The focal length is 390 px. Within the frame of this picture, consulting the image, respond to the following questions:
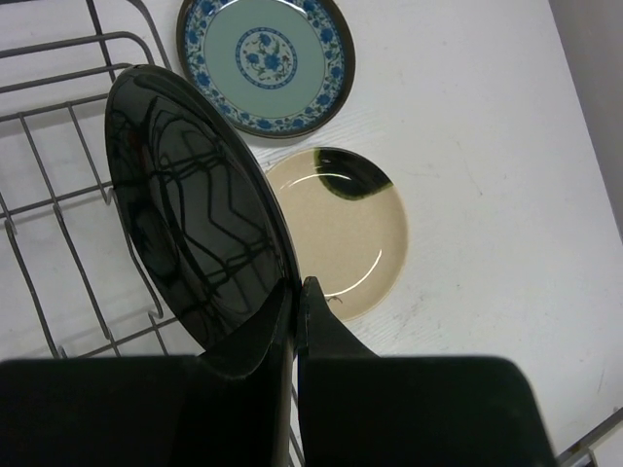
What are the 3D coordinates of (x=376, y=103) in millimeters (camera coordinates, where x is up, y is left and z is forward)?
(127, -60, 367)

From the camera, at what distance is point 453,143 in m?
0.39

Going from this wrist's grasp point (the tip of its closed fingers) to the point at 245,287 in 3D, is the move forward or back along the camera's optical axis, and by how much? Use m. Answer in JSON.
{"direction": "forward", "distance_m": 0.026}

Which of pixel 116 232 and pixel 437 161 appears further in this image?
pixel 437 161

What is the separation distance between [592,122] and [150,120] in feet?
1.67

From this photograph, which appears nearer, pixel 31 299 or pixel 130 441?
pixel 130 441

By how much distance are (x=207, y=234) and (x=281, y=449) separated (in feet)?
0.39

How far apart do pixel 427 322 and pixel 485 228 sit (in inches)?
4.64

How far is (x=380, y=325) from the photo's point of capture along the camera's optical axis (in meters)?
0.36

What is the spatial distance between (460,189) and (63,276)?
1.193 feet

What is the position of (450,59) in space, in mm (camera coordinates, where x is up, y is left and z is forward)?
(182, -141, 394)

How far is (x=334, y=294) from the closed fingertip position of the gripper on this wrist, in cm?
20.0

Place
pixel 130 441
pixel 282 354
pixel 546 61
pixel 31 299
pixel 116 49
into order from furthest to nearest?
pixel 546 61
pixel 116 49
pixel 31 299
pixel 282 354
pixel 130 441

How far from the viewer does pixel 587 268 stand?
17.56 inches

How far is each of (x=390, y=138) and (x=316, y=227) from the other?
4.52 inches

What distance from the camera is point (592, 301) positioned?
0.45 meters

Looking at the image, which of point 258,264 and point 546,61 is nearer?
point 258,264

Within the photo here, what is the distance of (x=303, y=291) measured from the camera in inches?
4.92

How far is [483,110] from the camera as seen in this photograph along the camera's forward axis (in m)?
0.41

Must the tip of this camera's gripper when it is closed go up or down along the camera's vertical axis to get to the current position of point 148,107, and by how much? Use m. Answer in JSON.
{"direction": "up", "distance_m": 0.072}

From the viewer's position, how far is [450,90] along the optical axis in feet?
1.29

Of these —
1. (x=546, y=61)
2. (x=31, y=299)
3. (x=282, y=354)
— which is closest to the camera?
(x=282, y=354)

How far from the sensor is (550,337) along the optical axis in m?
0.43

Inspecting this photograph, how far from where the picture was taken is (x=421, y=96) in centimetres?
38.2

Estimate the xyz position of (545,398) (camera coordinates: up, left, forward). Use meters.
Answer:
(-0.181, -0.260, 0.425)

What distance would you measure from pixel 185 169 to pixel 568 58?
0.49 metres

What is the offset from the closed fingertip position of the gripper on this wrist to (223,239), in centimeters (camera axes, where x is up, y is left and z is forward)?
(1.8, 3.5, 2.2)
